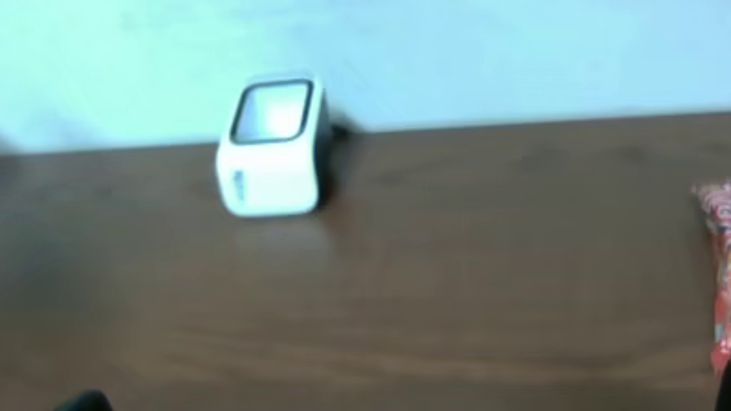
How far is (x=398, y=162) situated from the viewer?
58.9 cm

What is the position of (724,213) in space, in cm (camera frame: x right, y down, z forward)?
(23.9, 0.5, 37.9)

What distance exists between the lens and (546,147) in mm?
567

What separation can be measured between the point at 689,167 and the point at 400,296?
286 mm

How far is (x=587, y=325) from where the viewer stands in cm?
36.4

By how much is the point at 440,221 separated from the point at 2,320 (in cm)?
35.2

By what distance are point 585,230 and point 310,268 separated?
21.4 centimetres

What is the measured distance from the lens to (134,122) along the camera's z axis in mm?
714

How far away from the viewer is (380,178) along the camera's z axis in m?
0.566

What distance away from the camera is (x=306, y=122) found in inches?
20.69

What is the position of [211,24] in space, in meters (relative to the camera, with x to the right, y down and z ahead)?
(-0.159, -0.187, 0.628)

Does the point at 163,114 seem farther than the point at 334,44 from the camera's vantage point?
Yes

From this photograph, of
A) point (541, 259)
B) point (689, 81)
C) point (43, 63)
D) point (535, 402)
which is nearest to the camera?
point (535, 402)

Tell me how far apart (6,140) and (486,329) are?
67.5cm

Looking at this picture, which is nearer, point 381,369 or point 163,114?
point 381,369

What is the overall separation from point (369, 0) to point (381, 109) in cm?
11.3

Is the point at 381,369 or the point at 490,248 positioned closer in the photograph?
the point at 381,369

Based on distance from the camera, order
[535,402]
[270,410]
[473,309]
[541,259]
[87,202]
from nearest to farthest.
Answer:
[535,402], [270,410], [473,309], [541,259], [87,202]

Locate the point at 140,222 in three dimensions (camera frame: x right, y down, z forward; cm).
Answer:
(-21.0, 1.6, 56.9)

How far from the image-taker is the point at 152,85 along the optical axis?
681 mm

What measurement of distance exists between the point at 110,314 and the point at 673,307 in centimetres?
39.7

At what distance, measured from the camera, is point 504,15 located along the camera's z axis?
1.839 ft

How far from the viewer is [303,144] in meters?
0.508
